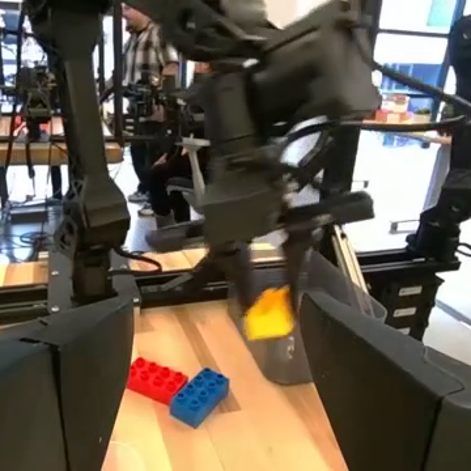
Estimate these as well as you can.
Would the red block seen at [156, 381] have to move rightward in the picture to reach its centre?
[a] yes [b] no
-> a
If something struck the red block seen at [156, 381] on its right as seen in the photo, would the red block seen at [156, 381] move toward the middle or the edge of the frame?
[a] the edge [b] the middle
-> a
